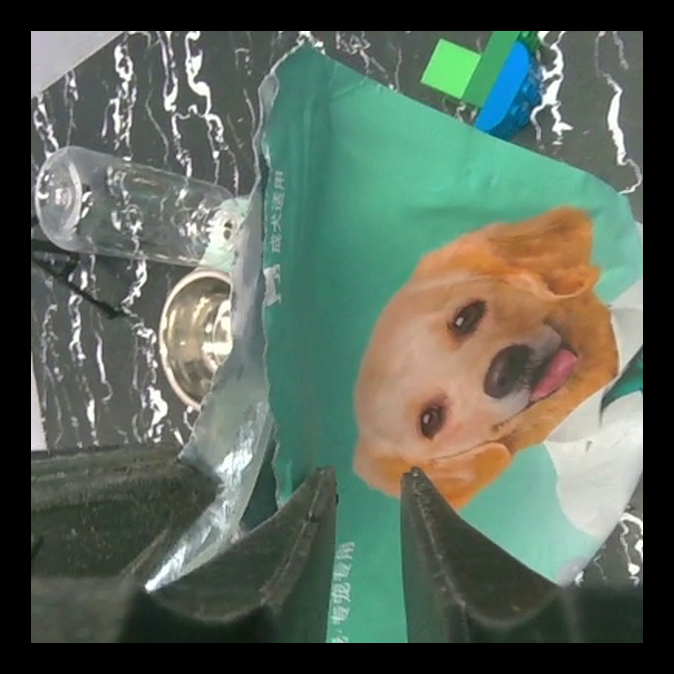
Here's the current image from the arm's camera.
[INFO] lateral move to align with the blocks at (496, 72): Right: 8.8 cm
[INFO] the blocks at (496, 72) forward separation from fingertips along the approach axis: 37.3 cm
